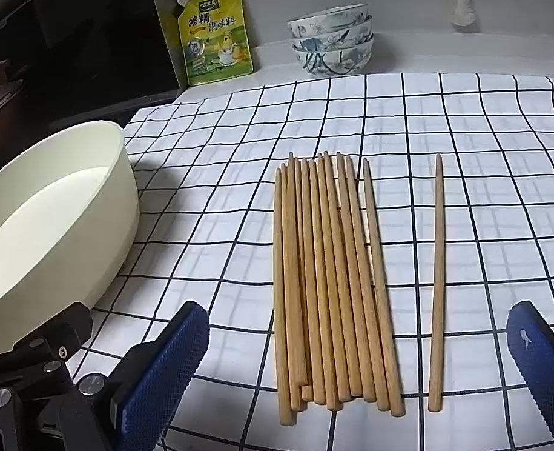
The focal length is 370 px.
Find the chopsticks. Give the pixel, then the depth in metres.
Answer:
[335,283], 0.246 metres

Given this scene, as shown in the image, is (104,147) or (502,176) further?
(104,147)

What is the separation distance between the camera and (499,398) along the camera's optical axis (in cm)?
15.9

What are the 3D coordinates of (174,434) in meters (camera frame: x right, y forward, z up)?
(-0.066, 0.188, -0.120)

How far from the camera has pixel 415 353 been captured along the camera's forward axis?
19.7cm

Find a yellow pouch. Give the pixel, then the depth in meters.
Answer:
(211, 34), 0.583 meters

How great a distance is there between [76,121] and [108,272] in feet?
1.898

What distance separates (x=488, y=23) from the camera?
46.1 cm

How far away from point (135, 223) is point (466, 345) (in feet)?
0.951

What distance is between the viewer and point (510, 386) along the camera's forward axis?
0.161 meters

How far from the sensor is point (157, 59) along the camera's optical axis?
0.582m

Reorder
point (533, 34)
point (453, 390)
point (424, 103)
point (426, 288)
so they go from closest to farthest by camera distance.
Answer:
point (453, 390) → point (426, 288) → point (424, 103) → point (533, 34)

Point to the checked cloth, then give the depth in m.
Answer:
(538, 222), 0.236 m

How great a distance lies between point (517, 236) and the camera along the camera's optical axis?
0.233 m

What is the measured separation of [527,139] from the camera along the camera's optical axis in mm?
311

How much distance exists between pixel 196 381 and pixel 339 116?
326 mm

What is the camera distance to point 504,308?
198 mm

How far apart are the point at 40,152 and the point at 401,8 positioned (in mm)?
566

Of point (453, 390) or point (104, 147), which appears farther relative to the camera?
point (104, 147)

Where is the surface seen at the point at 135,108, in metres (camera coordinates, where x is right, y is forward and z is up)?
(-0.274, 0.643, 0.211)
